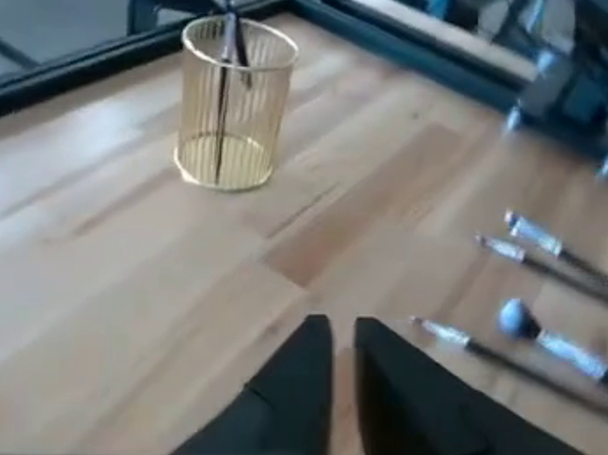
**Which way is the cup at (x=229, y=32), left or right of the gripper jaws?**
Left, I think.

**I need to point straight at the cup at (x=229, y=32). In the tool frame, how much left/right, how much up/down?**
You'd move 59 mm to the left and 61 mm up.

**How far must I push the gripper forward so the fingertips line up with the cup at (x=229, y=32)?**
315 mm.

